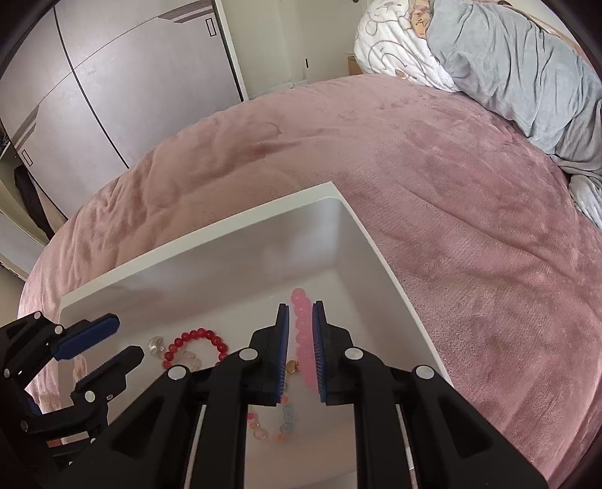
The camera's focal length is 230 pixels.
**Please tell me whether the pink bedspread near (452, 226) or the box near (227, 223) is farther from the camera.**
The pink bedspread.

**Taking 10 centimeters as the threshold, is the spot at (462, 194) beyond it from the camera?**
Yes.

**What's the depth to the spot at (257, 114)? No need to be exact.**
Around 39 centimeters.

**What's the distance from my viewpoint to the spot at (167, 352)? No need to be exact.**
Around 19 centimeters.

